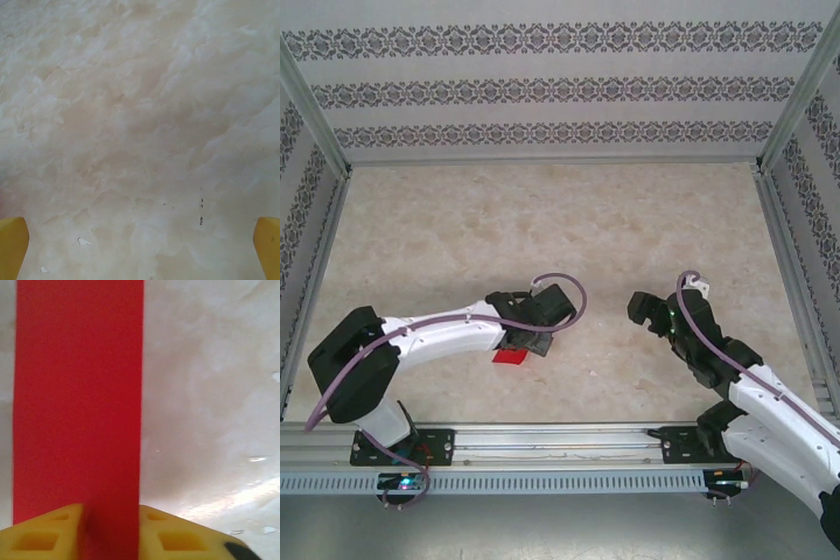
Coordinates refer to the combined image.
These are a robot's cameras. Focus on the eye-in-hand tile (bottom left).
Tell me whether the red paper sheet at column 79, row 398 sits left of the fingers. (Y/N)

Y

What's the image-vertical offset of the red paper sheet at column 79, row 398 from the gripper's line in the wrist camera? Answer in a sentence.

That's 37 mm up, gripper frame.

